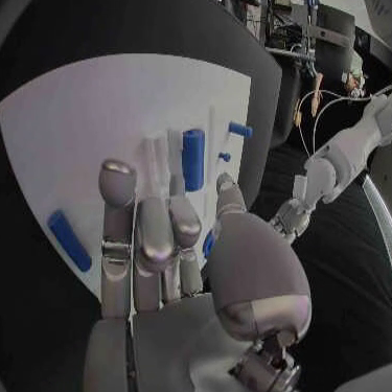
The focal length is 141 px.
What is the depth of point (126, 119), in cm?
10.4
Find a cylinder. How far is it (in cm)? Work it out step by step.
Pixel: (194, 158)
Edge pixels: (182, 160), (203, 160)
Span in pixels = 203 − 182 = 21 px
Actual span ≈ 2.4 cm
Distance = focal length × actual span / span in pixels = 141 × 2.4 / 21 = 16.1 cm
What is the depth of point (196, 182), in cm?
17.4
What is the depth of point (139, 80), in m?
0.097
